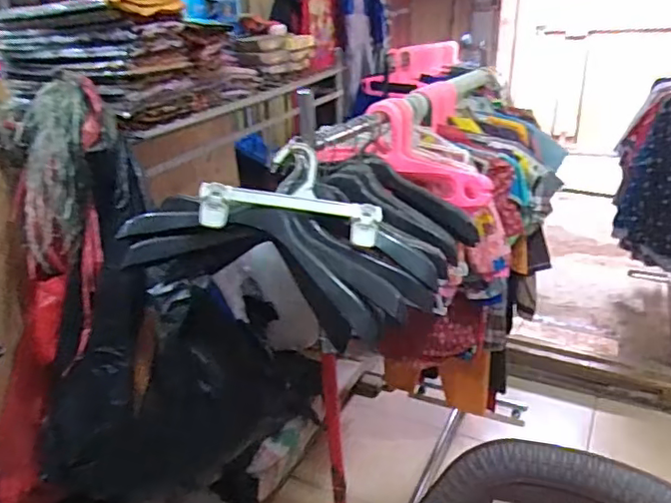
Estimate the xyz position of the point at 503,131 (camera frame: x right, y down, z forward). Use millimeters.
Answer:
(412, -295, 1397)

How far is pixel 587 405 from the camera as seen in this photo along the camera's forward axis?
6.654ft

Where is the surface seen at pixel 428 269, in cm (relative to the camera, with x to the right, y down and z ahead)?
(13.3, 2.6, 81.3)

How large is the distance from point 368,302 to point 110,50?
0.710 m

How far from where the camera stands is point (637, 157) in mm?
2251

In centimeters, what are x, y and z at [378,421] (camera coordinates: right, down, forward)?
(16.3, 63.8, 213.5)

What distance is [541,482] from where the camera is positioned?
0.842 metres

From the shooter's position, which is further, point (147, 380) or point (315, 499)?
point (315, 499)

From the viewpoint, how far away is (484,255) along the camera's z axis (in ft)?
3.858

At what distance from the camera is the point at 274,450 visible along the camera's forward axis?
5.127 ft

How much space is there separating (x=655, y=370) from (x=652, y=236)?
0.539 m

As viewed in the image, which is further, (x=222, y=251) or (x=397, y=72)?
(x=397, y=72)

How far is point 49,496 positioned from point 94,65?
2.810 ft

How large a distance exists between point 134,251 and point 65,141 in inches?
13.96

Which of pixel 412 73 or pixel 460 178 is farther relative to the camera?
pixel 412 73

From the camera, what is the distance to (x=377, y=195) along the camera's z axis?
3.270 feet

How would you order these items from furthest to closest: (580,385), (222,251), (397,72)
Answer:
(397,72) → (580,385) → (222,251)

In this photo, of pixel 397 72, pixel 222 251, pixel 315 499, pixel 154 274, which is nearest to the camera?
pixel 154 274

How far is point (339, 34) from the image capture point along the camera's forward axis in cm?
269.7

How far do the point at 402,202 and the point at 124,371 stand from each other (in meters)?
0.588

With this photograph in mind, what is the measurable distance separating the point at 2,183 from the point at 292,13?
60.44 inches

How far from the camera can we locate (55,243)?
1.139 metres

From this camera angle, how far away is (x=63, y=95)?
1.074 m
